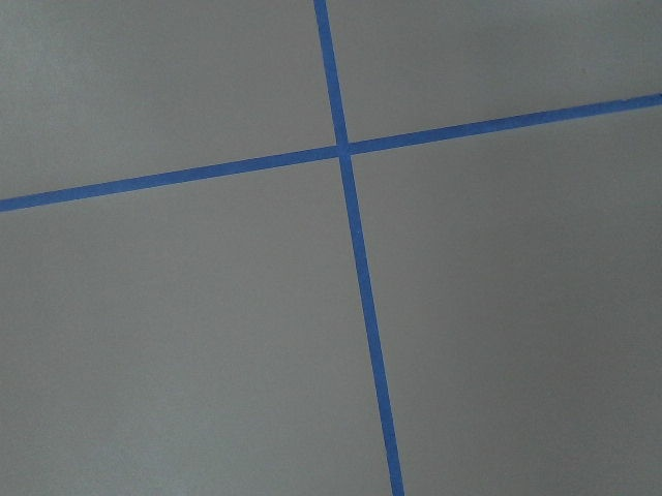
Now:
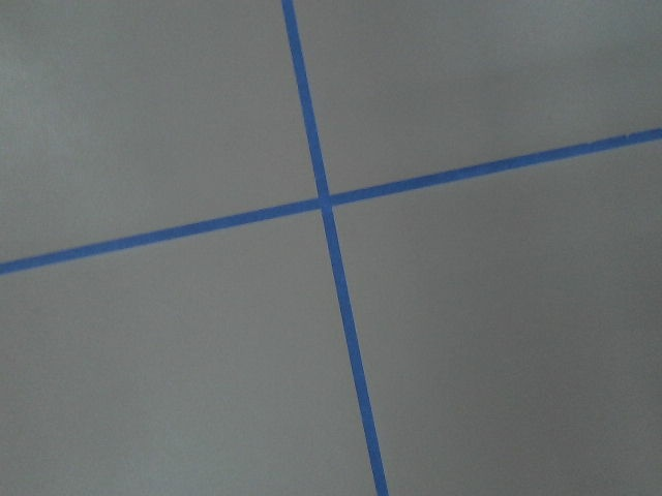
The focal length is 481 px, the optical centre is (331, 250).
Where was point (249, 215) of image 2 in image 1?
[263, 160]
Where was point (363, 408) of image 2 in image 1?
[374, 366]
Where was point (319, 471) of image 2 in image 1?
[325, 429]
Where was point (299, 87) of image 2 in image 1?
[321, 26]
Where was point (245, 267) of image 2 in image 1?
[257, 215]
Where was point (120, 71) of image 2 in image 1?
[131, 1]
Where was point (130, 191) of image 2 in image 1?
[138, 130]
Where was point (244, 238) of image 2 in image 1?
[257, 184]
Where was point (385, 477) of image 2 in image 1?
[393, 438]
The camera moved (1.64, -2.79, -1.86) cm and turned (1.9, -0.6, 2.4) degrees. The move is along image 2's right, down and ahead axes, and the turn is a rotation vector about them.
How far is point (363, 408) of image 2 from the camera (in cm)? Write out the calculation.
Same point in image 1: (374, 366)
Lens distortion: small
Corrected for the turn = (374, 366) rotated by (-1.9, 0.6, -2.4) degrees = (385, 381)
Shift in y = 381 − 408 = -27 px
Pixels from centre = 381 − 250 = 131 px
Depth = (focal length × move down − pixels from centre × move ahead) / shift = (481 × (-2.79) − 131 × (-1.86)) / (-27) = (-1341.99 − (-243.66)) / (-27) = -1098.33 / (-27) = 40.7 cm
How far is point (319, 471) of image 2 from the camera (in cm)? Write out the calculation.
Same point in image 1: (325, 429)
Lens distortion: small
Corrected for the turn = (325, 429) rotated by (-1.9, 0.6, -2.4) degrees = (338, 447)
Shift in y = 447 − 471 = -24 px
Pixels from centre = 447 − 250 = 197 px
Depth = (focal length × move down − pixels from centre × move ahead) / shift = (481 × (-2.79) − 197 × (-1.86)) / (-24) = (-1341.99 − (-366.42)) / (-24) = -975.57 / (-24) = 40.6 cm
